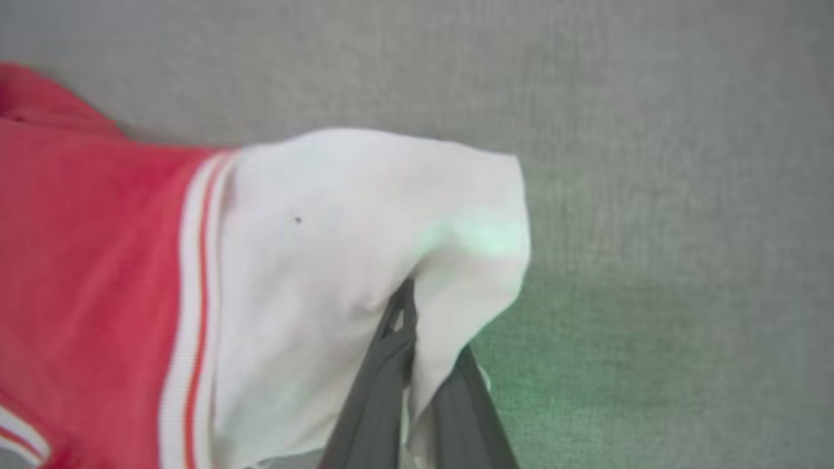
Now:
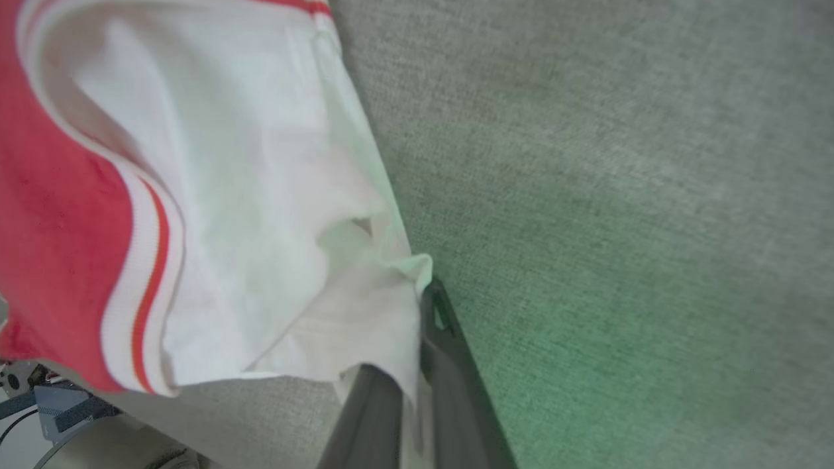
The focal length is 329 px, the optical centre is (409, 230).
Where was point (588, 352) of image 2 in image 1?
out of view
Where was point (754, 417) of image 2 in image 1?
out of view
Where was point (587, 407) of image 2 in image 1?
out of view
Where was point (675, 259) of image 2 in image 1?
out of view
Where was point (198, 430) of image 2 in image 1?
out of view
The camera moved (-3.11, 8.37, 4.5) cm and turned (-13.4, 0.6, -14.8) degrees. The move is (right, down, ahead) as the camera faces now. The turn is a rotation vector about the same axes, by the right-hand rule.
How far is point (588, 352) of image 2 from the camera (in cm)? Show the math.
In image 1: out of view, so can't triangulate
Estimated depth ≈ 9.3 cm
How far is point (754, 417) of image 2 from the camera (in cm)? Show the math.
In image 1: out of view, so can't triangulate
Estimated depth ≈ 8.7 cm
